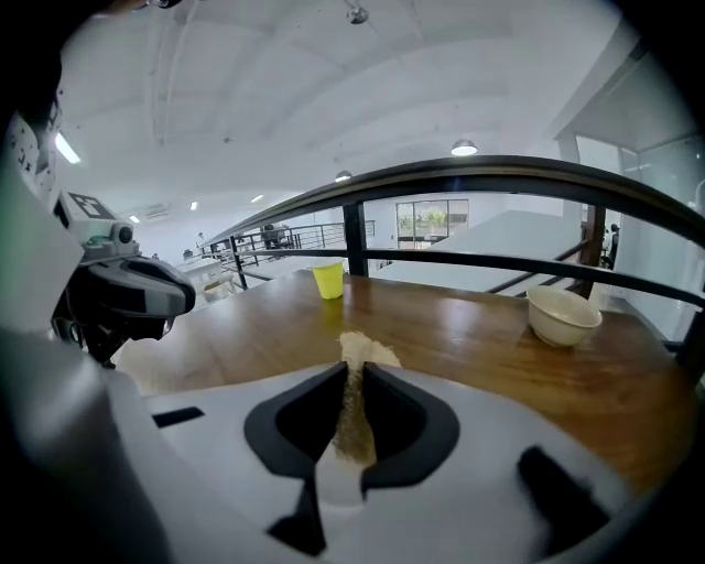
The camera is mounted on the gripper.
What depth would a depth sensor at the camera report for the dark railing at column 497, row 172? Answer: Roughly 249 mm from the viewpoint.
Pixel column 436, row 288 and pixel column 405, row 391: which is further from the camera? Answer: The farther one is pixel column 436, row 288.
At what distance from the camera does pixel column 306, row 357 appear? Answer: The camera is 193 mm from pixel column 306, row 357.
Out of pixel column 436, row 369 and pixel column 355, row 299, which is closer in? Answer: Pixel column 436, row 369 is nearer.
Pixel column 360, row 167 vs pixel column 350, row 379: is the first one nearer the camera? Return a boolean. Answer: false
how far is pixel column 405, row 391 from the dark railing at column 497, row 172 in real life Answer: 433 mm
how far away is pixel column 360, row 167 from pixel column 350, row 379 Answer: approx 6060 mm
